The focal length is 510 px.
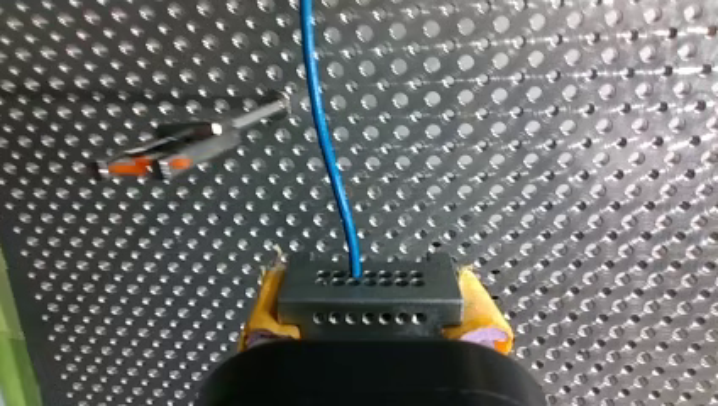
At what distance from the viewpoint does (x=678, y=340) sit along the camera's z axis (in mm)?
344

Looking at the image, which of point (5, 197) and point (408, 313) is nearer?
point (408, 313)

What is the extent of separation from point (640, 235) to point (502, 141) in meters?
0.11

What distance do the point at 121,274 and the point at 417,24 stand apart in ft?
0.96

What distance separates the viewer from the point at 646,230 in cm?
32.2

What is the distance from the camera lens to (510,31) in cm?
29.5

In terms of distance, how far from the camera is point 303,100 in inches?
13.03

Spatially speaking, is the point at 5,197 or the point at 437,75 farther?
the point at 5,197

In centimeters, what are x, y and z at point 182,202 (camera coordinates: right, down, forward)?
(-13.1, -1.1, 37.3)

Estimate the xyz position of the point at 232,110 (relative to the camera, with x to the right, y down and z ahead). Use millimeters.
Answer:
(-86, -71, 341)

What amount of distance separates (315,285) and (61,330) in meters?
0.41

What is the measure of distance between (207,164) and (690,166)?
0.31m

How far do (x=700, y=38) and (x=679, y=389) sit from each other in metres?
0.23

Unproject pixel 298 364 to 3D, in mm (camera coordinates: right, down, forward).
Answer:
(-10, 23, 80)

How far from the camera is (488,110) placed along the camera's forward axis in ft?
1.03

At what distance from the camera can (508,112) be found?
311 millimetres

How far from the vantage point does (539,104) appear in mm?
306

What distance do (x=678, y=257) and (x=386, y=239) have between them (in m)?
0.19

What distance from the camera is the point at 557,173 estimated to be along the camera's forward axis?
1.045 ft

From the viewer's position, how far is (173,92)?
0.34 m

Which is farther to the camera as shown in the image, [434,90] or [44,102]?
[44,102]

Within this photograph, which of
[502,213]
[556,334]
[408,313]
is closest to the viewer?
[408,313]

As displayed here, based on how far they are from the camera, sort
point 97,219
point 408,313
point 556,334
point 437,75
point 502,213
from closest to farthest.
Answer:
1. point 408,313
2. point 437,75
3. point 502,213
4. point 556,334
5. point 97,219
